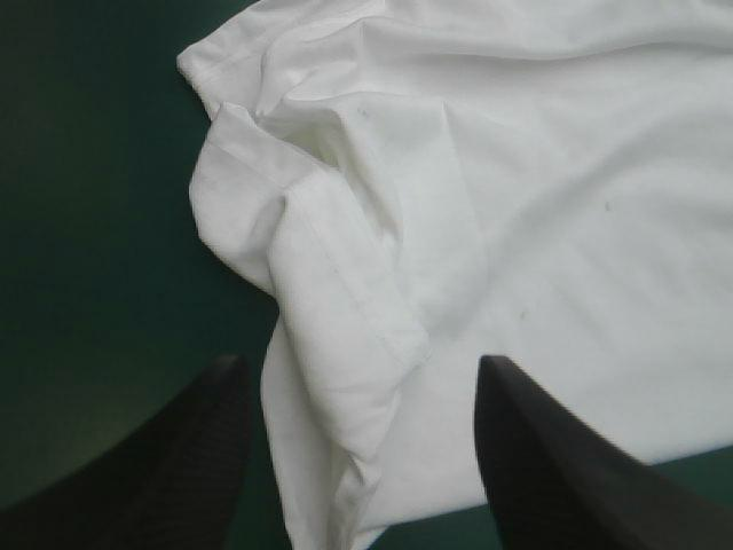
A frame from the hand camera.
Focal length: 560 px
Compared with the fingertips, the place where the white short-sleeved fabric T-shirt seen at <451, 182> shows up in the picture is higher.
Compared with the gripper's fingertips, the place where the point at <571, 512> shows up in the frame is lower.
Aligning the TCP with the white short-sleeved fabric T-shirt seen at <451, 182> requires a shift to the right.
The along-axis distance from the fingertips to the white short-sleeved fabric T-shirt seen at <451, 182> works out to 20 cm.
